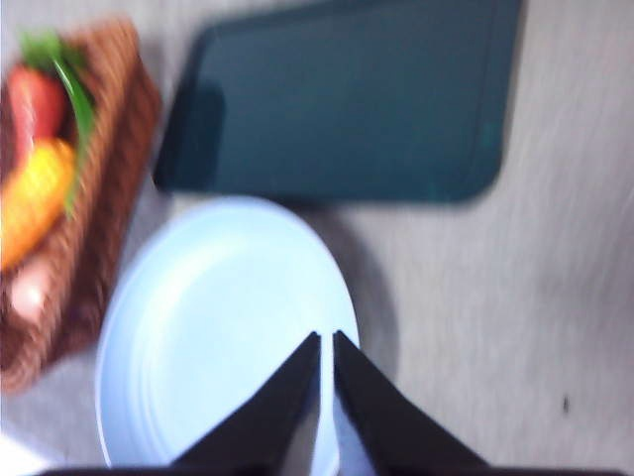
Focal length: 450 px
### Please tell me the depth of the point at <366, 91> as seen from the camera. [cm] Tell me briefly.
The camera is 29 cm from the point at <366, 91>.

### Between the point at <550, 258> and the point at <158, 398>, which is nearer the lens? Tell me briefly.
It looks like the point at <550, 258> is nearer.

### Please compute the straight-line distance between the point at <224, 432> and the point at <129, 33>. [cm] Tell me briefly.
approx 36 cm

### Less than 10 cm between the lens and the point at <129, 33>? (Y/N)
N

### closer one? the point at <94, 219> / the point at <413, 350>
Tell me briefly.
The point at <413, 350> sits closer.

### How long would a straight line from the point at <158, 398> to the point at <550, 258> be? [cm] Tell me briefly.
Looks like 26 cm.

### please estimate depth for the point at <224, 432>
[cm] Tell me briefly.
The point at <224, 432> sits about 7 cm away.

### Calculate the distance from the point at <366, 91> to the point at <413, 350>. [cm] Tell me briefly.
They're about 16 cm apart.

